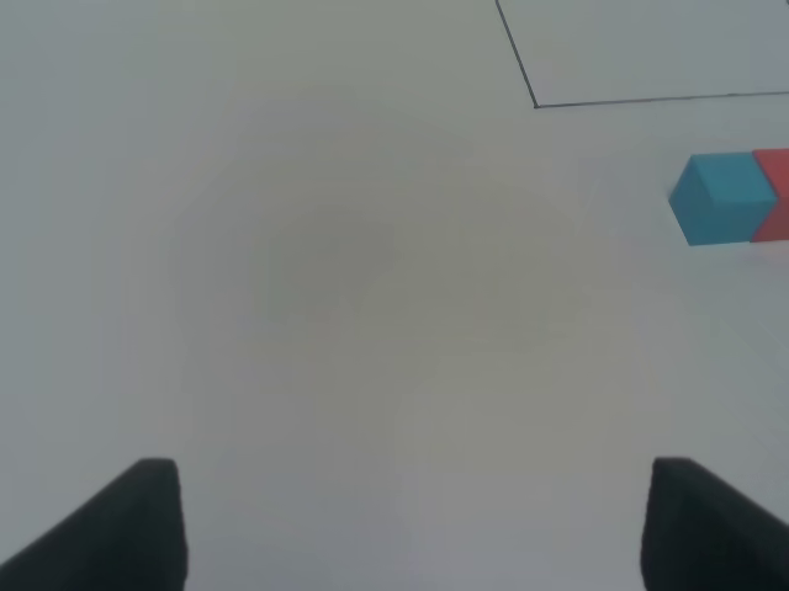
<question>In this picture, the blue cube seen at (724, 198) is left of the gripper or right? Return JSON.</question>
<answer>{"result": "right"}</answer>
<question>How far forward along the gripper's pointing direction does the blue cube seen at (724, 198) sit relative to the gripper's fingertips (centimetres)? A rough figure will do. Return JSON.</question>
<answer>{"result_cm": 32}</answer>
